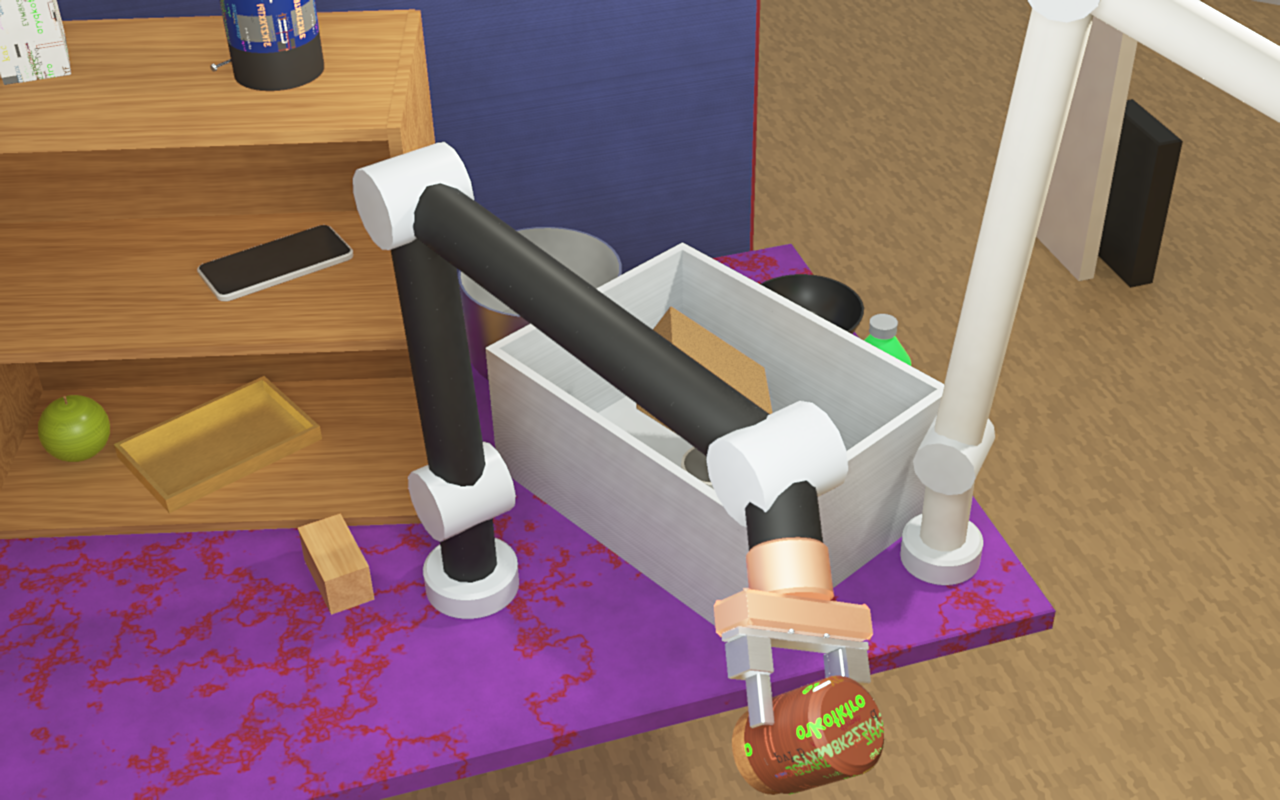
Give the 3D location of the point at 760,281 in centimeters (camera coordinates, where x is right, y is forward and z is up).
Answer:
(16.1, 213.8, 15.8)

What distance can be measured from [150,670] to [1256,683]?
182.6cm

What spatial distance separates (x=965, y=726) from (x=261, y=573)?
130.4cm

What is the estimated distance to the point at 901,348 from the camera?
5.813 ft

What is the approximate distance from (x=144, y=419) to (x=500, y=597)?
546 mm

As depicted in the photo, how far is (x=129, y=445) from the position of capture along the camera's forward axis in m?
1.85

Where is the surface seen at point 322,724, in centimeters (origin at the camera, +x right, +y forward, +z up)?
(-30.7, 154.9, -31.4)

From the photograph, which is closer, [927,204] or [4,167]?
[4,167]

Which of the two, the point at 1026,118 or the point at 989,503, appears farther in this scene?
the point at 989,503

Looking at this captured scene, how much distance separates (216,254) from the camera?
175.1 cm

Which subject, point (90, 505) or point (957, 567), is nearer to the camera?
point (957, 567)

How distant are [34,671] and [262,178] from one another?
58.0 centimetres

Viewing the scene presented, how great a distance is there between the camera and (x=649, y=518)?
5.396 ft

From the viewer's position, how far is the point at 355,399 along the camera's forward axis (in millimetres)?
1932

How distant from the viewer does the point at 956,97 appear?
4.26m

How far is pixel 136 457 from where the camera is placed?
1.85 metres

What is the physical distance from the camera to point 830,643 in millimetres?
1199
